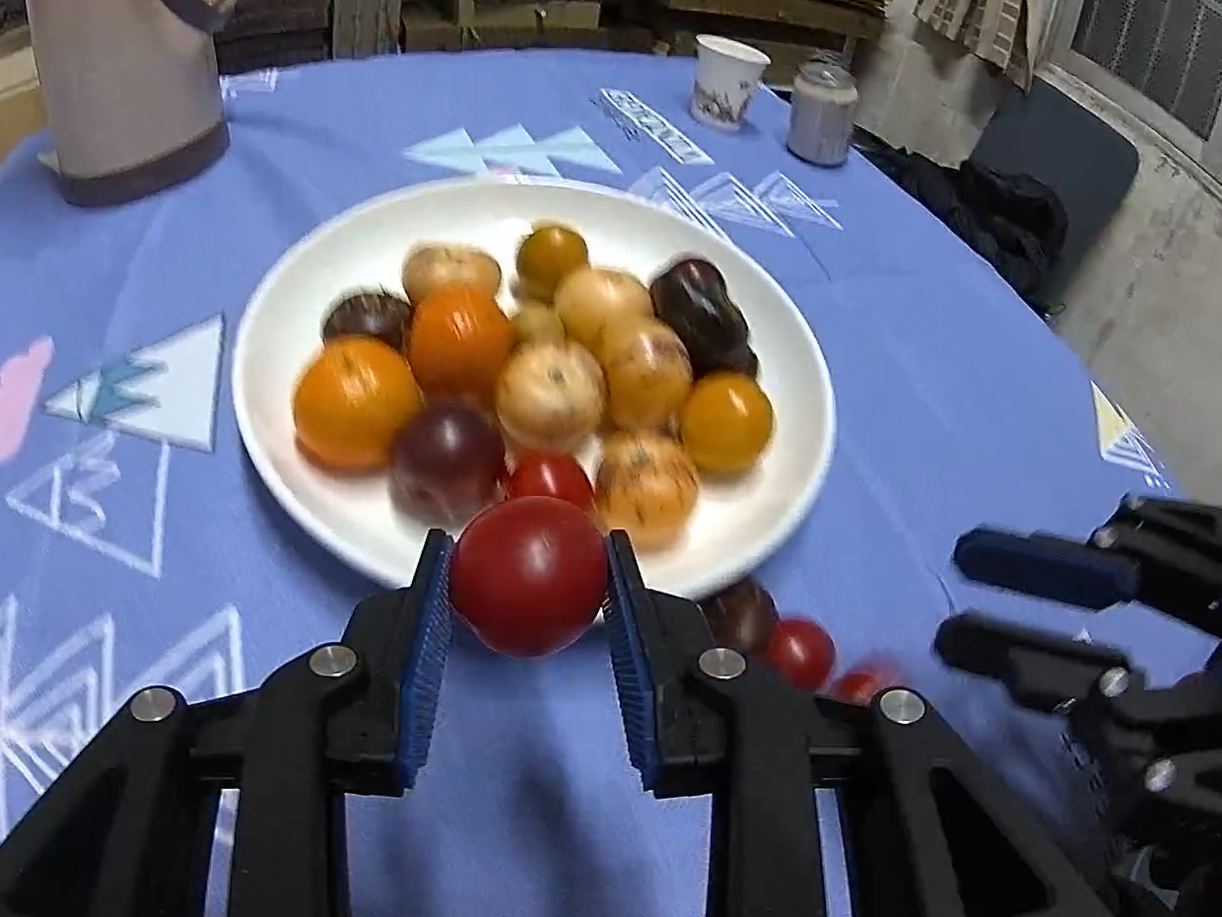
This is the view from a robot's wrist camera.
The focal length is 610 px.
Prompt: Would the camera flash's light be stronger by the time it reached the red tomato @ (528, 570) than at the paper cup @ (731, 67)?
Response: yes

Prompt: Dragging the mouse pointer from the red tomato @ (528, 570) to the paper cup @ (731, 67) in this image, which way would it move, left or right?
Response: right

Prompt: Reading this image like a line of Arabic text, which would you reach first, the red tomato @ (528, 570) or the paper cup @ (731, 67)?
Response: the paper cup

Prompt: Of left or right, which half of the picture lacks the small can @ (824, 94)?
Response: left

